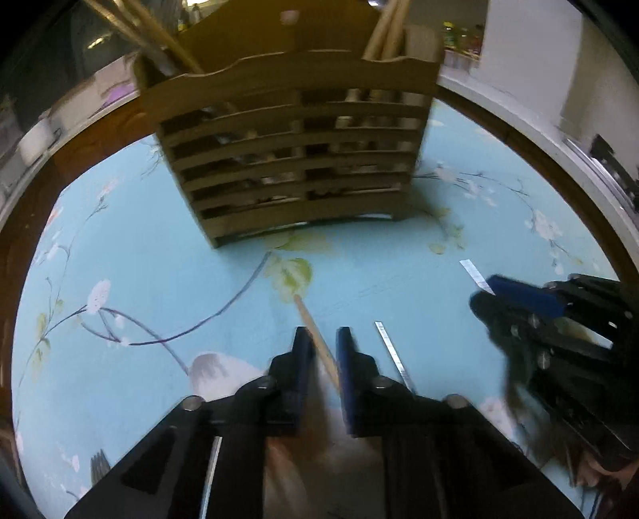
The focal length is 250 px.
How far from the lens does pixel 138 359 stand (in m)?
0.138

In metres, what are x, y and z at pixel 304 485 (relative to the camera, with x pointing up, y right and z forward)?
(-0.119, -0.008, 0.102)

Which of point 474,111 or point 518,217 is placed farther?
point 474,111

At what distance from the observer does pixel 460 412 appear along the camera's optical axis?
6.2cm

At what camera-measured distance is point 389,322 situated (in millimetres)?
155

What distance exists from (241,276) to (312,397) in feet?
0.310

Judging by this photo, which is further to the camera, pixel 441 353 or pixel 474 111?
pixel 474 111

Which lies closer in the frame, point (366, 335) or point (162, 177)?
point (366, 335)

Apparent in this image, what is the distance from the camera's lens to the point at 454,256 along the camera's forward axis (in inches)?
7.23

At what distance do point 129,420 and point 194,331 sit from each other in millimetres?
89

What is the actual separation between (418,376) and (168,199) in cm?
26.9

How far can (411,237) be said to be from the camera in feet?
0.627

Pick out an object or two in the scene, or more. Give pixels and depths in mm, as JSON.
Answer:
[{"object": "blue floral tablecloth", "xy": [140, 280], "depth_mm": 170}, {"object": "loose metal chopstick", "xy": [393, 355], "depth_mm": 143}, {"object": "wooden chopstick", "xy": [316, 339], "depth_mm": 148}]

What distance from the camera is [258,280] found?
170 millimetres

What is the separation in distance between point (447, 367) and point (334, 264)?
0.105 meters

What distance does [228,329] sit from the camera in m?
0.152

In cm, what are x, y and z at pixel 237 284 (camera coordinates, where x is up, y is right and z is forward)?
(-0.8, -5.7, 16.9)

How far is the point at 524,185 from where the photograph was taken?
25.9cm
